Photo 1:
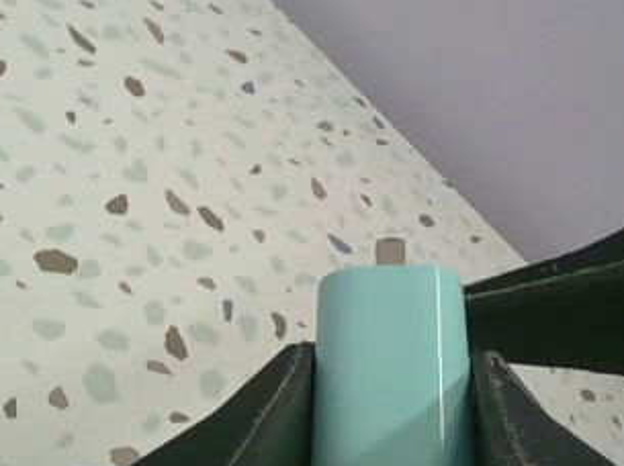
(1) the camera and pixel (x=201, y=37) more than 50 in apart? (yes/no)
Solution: no
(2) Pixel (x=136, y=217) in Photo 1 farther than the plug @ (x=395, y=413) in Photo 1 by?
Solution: 13.6 in
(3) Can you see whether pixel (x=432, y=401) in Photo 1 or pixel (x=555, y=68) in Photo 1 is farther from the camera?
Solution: pixel (x=555, y=68) in Photo 1
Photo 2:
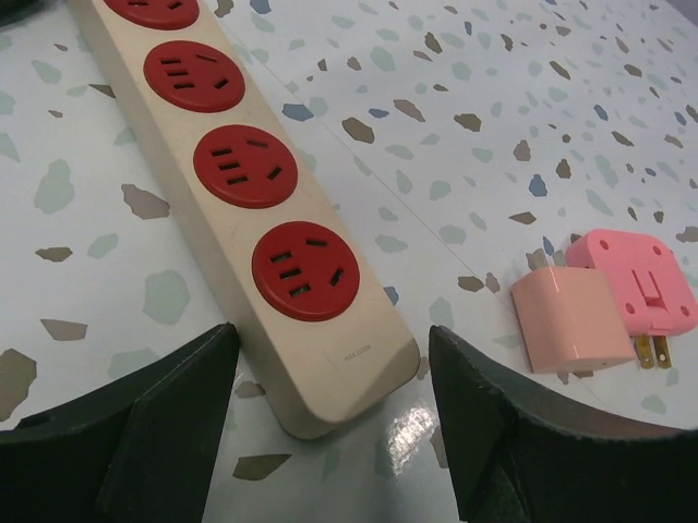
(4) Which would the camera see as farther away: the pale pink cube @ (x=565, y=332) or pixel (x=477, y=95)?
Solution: pixel (x=477, y=95)
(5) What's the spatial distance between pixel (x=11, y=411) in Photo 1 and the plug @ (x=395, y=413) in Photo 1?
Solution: 10.5 in
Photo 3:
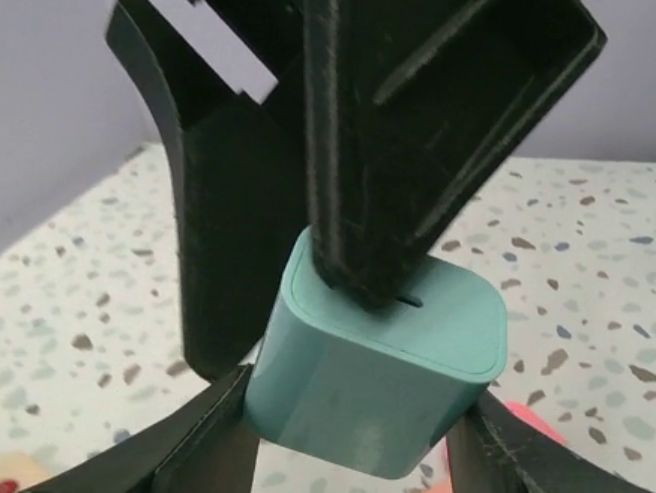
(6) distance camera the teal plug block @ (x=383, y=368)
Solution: 4.0 in
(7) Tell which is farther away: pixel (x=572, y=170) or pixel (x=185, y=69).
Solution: pixel (x=572, y=170)
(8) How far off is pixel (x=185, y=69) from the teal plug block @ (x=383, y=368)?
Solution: 4.9 in
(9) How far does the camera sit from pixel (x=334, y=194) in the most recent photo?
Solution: 3.8 in
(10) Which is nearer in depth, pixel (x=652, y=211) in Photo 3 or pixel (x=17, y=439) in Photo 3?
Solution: pixel (x=17, y=439) in Photo 3
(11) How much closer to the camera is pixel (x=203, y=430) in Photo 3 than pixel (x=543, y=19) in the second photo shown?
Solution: 10.1 in
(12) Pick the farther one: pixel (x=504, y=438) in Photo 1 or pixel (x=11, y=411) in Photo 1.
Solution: pixel (x=11, y=411) in Photo 1
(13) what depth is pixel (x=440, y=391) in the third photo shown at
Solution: 4.0 in
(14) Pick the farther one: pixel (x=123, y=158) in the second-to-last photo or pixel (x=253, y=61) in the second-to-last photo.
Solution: pixel (x=253, y=61) in the second-to-last photo
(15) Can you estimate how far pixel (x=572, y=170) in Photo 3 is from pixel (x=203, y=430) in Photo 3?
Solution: 25.1 in
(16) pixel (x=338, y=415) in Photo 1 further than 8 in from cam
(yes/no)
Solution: no
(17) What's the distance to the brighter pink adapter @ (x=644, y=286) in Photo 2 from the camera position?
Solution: 8.6 in
